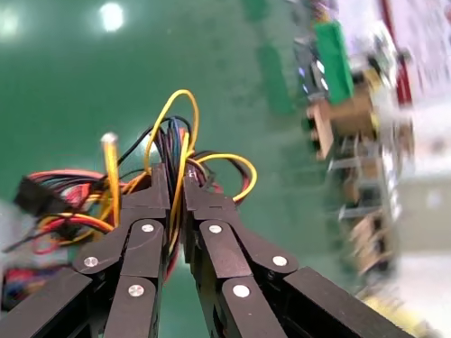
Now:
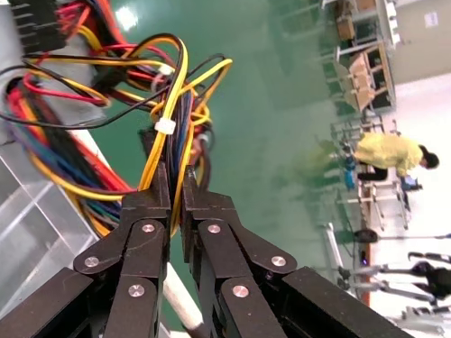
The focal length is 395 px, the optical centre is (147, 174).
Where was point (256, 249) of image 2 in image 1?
on the gripper
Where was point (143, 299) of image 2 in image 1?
on the gripper
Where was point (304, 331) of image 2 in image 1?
on the gripper
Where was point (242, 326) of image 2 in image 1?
on the gripper
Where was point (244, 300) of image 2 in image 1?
on the gripper
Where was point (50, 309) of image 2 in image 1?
on the gripper
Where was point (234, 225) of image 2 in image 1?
on the gripper
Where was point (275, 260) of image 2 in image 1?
on the gripper
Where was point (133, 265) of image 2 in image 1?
on the gripper
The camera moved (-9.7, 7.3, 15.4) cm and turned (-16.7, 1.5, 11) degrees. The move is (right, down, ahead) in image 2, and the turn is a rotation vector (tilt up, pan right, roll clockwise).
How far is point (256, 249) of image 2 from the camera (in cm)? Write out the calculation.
In image 1: it moves with the camera, so can't triangulate
Estimated depth ≈ 10.8 cm
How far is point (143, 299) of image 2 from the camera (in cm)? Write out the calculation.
In image 1: it moves with the camera, so can't triangulate
Estimated depth ≈ 8.7 cm
